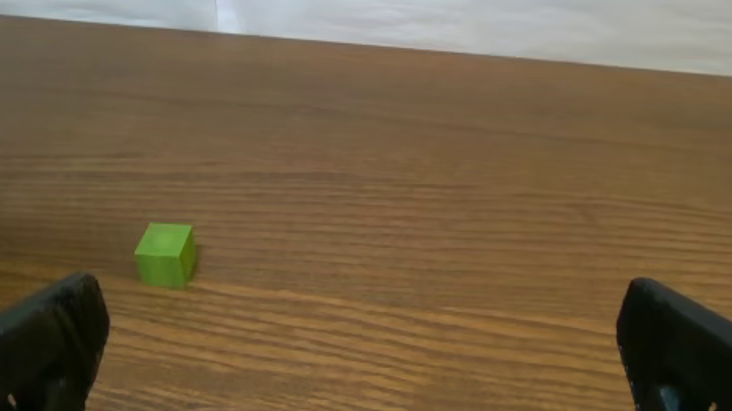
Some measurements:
* **width of the green cube in scene (centimetres):** 3
